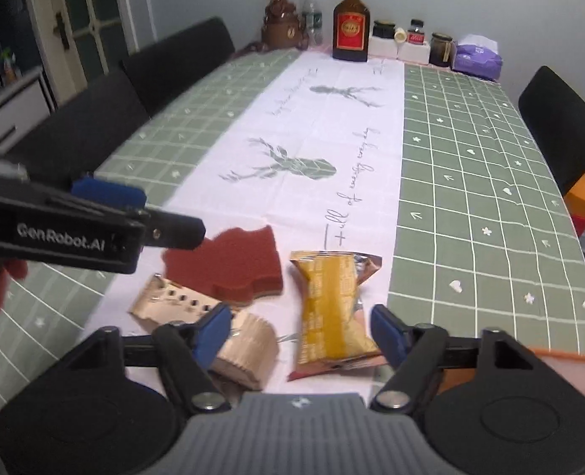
Q1. Which is nearer to the camera, would you say: pixel (x=486, y=249) or pixel (x=284, y=175)? Return JSON.
A1. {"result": "pixel (x=486, y=249)"}

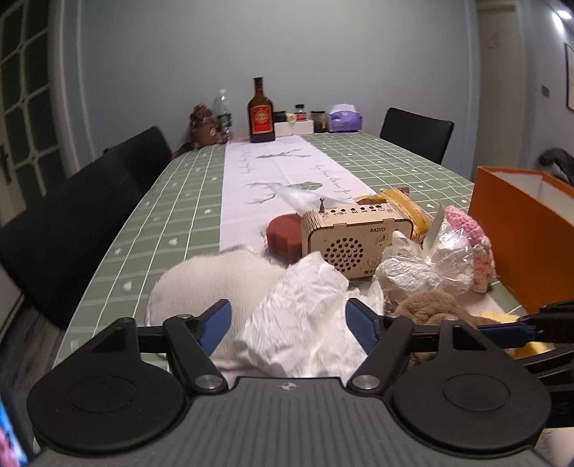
Q2. Which is nearer to the camera, would you say: pixel (x=494, y=318) or pixel (x=266, y=39)? Return JSON.
A2. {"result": "pixel (x=494, y=318)"}

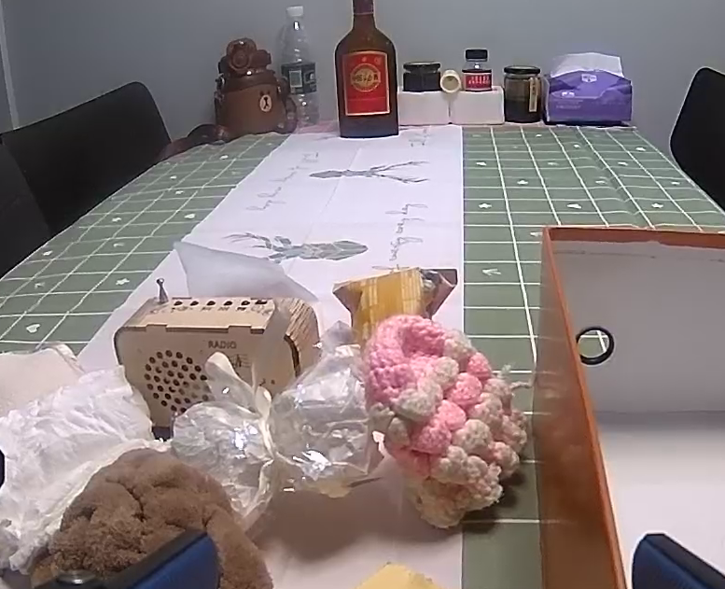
Q3. Which is nearer to the camera, would you say: pixel (x=543, y=78) or pixel (x=662, y=288)? Return JSON.
A3. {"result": "pixel (x=662, y=288)"}

